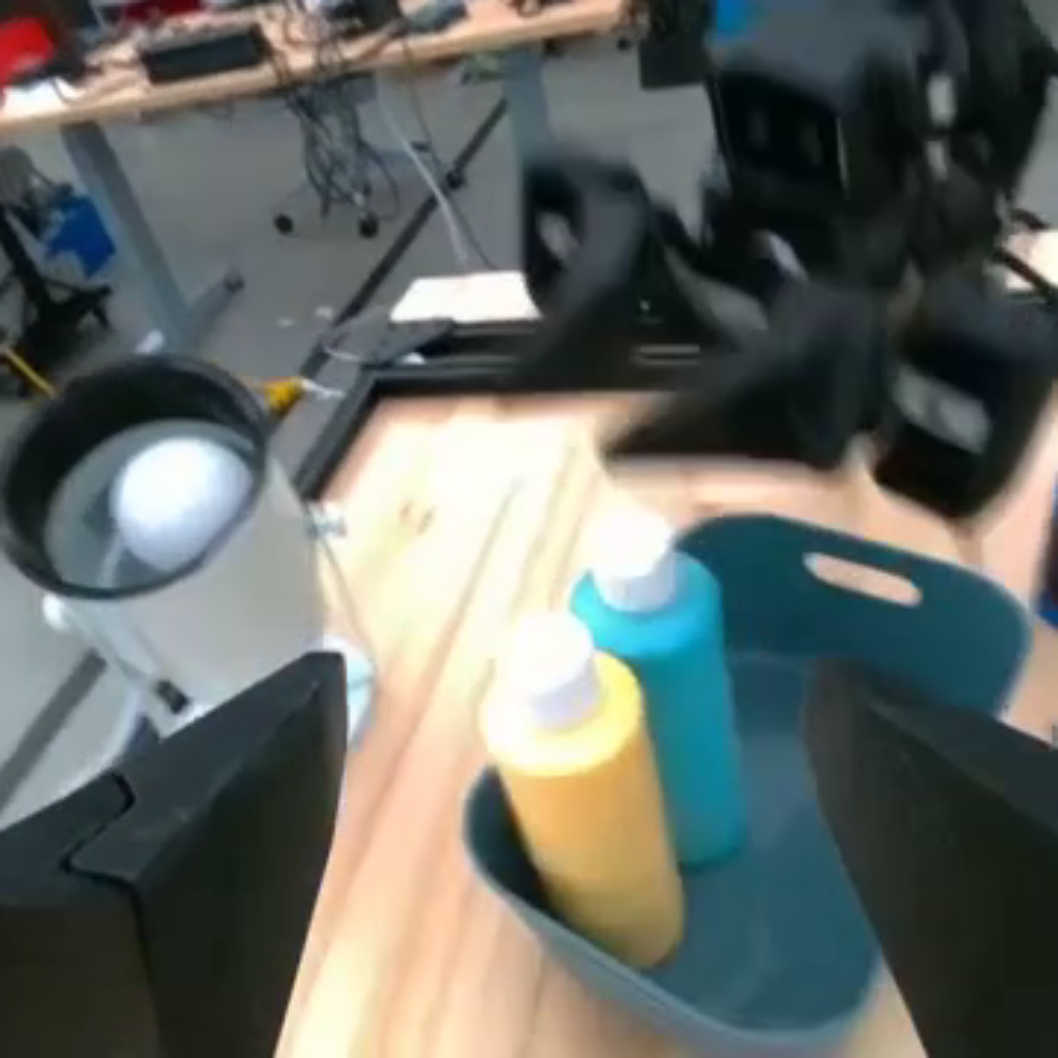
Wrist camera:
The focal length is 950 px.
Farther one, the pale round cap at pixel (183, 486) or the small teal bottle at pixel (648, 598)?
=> pale round cap
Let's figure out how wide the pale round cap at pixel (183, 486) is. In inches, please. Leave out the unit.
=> 2.2
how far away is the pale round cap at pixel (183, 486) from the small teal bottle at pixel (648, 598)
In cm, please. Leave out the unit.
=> 18.8
